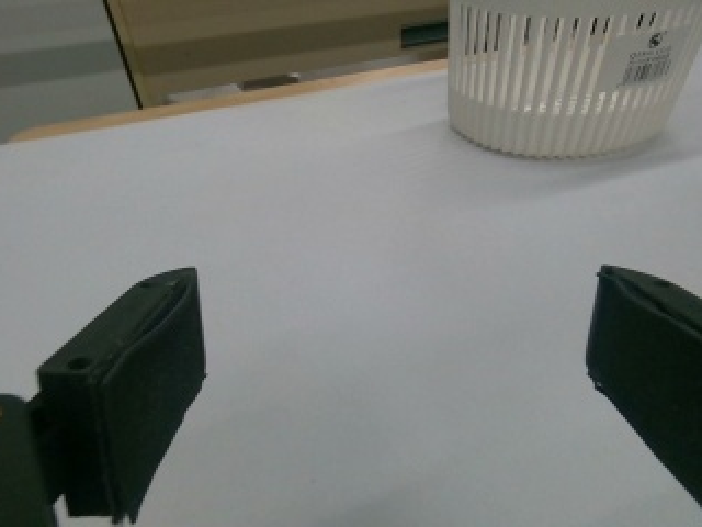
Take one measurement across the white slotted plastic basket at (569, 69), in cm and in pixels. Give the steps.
True span ~ 13.9 cm
Edge pixels: (448, 79), (685, 79)
Apparent span = 685 - 448 = 237 px
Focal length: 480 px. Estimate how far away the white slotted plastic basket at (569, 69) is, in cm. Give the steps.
Depth = focal length * true span / apparent span = 480 * 13.9 / 237 = 28.2 cm
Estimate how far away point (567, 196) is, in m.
0.26
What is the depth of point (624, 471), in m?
0.14
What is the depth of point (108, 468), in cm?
6.6
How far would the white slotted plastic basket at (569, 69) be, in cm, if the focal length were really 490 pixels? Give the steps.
Depth = focal length * true span / apparent span = 490 * 13.9 / 237 = 28.7 cm
